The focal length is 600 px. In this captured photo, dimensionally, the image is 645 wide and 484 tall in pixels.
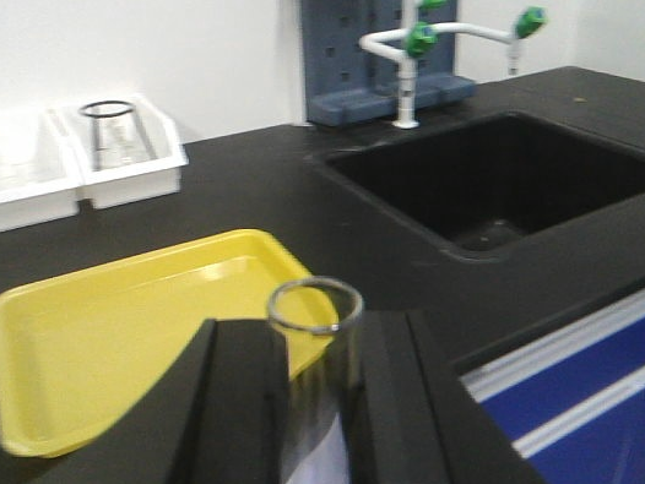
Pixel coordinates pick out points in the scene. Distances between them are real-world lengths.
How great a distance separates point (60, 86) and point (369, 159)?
566 millimetres

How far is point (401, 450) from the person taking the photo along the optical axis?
85mm

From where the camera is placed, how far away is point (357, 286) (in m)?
0.730

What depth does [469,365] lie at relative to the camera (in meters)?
0.631

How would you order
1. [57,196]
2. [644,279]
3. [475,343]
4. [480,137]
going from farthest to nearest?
1. [480,137]
2. [57,196]
3. [644,279]
4. [475,343]

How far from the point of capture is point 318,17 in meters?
1.185

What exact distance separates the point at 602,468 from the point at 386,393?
1039mm

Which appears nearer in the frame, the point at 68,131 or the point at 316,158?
the point at 68,131

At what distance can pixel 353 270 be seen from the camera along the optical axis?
2.530 ft

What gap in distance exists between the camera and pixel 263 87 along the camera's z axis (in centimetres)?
122.1

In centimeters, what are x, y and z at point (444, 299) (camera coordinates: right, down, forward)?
(14.2, 6.7, 71.5)

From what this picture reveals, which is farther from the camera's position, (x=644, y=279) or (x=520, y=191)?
(x=520, y=191)

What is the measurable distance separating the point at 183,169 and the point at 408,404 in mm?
1019

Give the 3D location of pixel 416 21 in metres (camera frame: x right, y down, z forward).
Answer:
(0.179, -0.422, 1.143)

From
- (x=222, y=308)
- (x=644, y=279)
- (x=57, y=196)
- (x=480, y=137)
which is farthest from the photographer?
(x=480, y=137)

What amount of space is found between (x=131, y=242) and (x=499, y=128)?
2.717 ft

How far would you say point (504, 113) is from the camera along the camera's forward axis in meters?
1.312

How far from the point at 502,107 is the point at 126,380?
104.7 centimetres

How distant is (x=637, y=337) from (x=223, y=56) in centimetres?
84.4

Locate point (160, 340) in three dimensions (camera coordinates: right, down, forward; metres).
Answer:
(-0.175, 0.105, 0.657)

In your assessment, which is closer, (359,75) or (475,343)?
(475,343)

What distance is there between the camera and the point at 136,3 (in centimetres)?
102.9

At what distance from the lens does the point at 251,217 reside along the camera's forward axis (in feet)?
2.957
